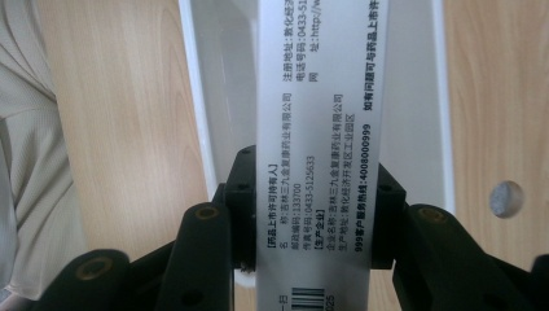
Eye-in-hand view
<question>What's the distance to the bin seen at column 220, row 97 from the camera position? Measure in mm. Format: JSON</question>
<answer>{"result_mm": 314}</answer>
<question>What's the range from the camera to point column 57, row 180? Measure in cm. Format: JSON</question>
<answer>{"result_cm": 34.5}</answer>
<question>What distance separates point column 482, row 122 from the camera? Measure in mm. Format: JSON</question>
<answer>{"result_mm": 349}</answer>
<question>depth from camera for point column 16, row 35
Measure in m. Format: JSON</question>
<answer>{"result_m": 0.317}</answer>
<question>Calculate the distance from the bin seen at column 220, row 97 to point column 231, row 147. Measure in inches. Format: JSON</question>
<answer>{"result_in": 2.2}</answer>
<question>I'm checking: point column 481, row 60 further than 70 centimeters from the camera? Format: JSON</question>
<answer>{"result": false}</answer>
